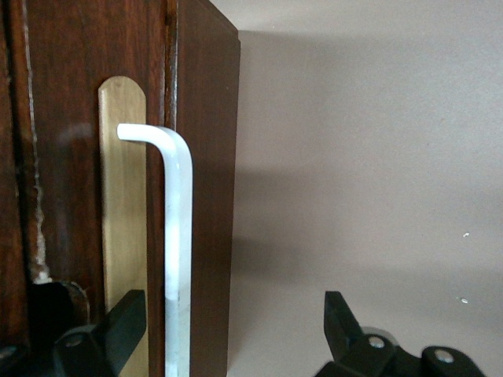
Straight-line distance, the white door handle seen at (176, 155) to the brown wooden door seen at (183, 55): 79 millimeters.
